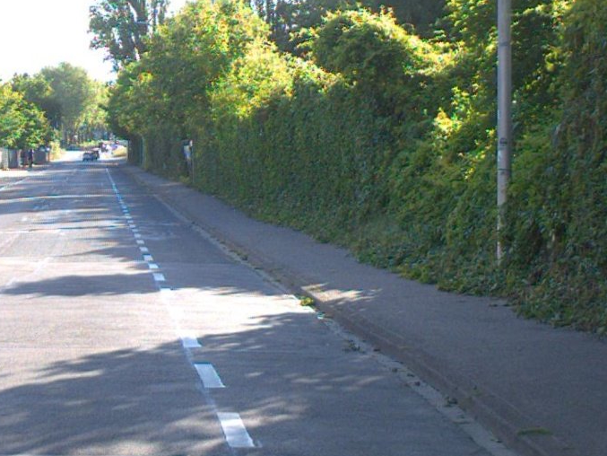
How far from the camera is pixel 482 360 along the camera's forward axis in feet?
34.4

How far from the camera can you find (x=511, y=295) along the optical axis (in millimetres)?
14409

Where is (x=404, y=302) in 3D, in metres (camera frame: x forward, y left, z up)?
(14.75, -1.00, -0.71)

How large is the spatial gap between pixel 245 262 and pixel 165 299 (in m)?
6.45

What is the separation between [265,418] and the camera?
8.75 m

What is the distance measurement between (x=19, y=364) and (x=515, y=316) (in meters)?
4.64

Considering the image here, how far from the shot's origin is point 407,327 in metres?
12.7

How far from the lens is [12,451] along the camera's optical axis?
301 inches

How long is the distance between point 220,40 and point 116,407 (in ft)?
133

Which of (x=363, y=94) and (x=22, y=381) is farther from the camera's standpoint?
(x=363, y=94)

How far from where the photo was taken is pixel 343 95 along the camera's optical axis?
25200 mm

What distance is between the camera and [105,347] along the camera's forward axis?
11.9 meters

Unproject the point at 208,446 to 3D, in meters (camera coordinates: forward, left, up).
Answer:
(7.95, 0.52, -1.13)

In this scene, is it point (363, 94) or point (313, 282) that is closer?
point (313, 282)

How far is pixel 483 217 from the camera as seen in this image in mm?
16880

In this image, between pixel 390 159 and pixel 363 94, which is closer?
pixel 390 159

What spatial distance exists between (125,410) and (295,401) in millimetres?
1111

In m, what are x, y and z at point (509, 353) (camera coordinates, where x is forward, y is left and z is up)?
(10.68, -1.46, -0.85)

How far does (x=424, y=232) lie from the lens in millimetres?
19043

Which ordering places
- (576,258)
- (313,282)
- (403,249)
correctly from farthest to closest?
(403,249)
(313,282)
(576,258)

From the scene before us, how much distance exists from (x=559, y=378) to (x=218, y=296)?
705cm

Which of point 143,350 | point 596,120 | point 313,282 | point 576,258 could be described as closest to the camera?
point 143,350

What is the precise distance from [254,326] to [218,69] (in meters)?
35.9
